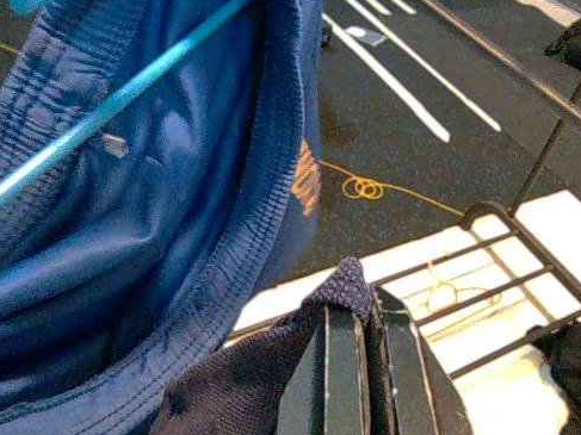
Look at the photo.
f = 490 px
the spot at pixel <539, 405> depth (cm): 87.0
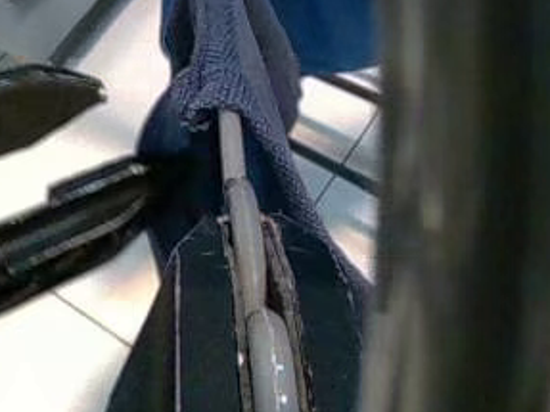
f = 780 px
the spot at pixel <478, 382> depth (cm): 5.7
